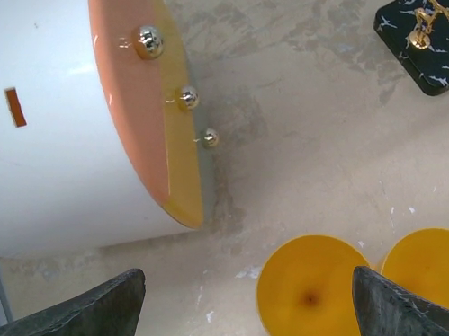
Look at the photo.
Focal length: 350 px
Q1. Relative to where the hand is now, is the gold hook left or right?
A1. That's right.

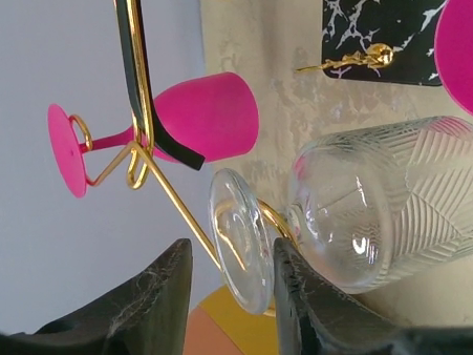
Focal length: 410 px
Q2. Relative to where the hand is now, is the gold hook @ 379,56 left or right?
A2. That's right.

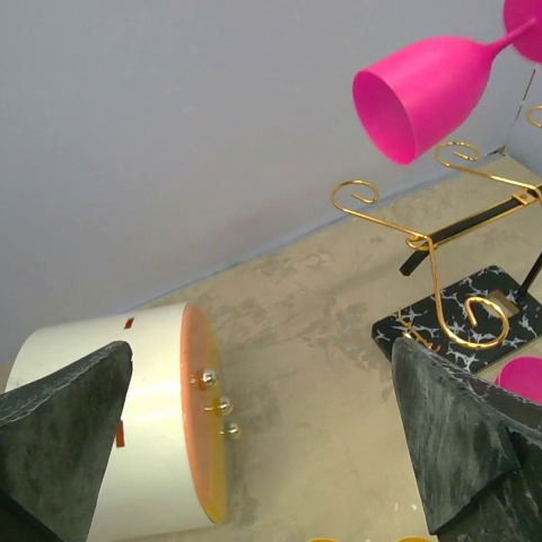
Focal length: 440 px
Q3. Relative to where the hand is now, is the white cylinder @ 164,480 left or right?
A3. That's left.

